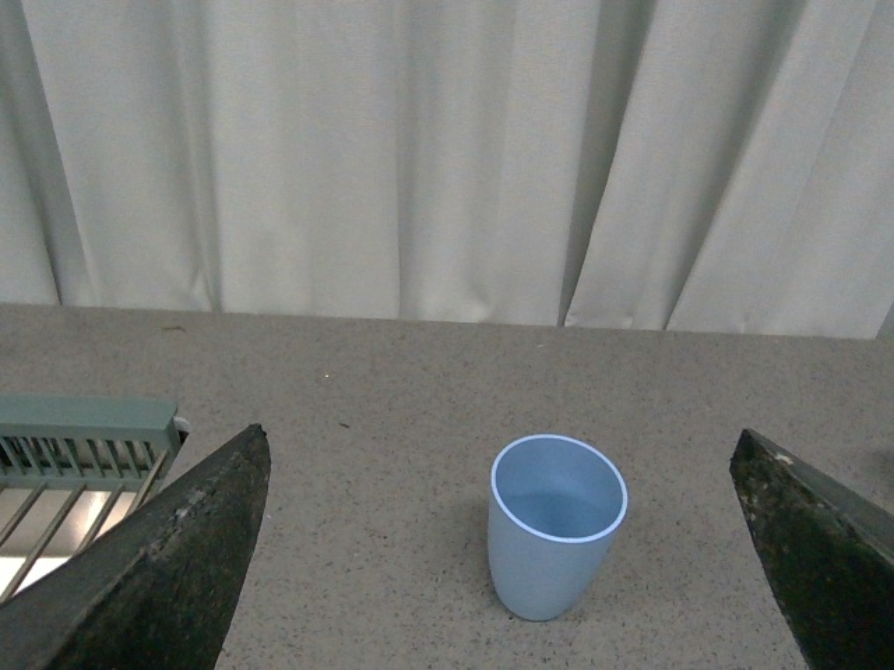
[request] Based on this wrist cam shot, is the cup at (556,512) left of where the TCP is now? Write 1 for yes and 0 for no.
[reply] 0
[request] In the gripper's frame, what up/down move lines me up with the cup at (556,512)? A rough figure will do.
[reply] 0.22 meters down.
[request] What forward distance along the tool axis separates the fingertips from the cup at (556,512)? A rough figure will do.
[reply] 0.19 meters.
